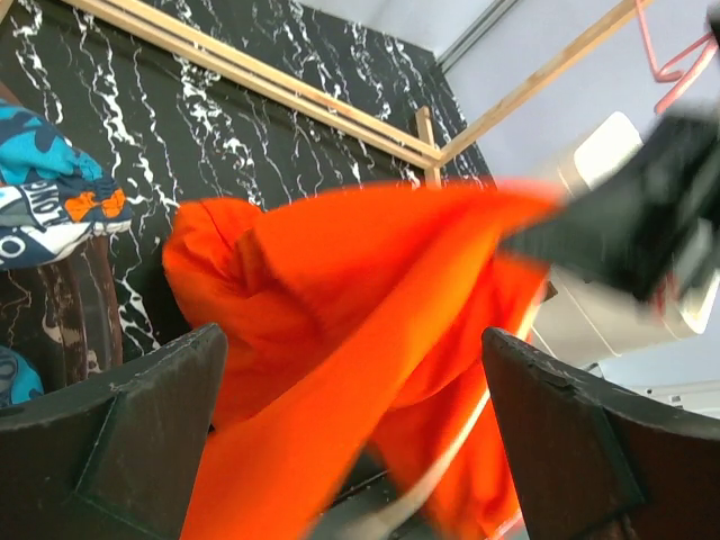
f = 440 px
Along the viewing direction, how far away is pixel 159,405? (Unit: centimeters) Roughly 9.7 centimeters from the viewpoint.
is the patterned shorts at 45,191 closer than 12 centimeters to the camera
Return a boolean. False
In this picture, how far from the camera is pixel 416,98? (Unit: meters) Pixel 416,98 sits about 0.866 meters away.
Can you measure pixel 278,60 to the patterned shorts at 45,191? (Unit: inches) 19.8 inches or so.
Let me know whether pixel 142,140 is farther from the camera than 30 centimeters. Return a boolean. True
